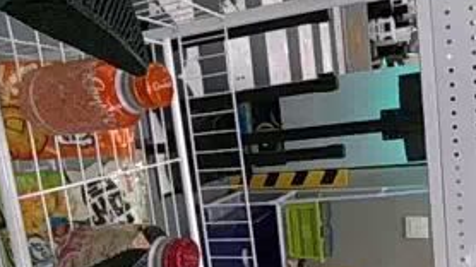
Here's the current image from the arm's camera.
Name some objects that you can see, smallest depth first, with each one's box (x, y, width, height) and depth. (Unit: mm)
- bottle with red cap: [19, 60, 154, 75]; 299 mm
- green plastic crate: [286, 202, 41, 60]; 1966 mm

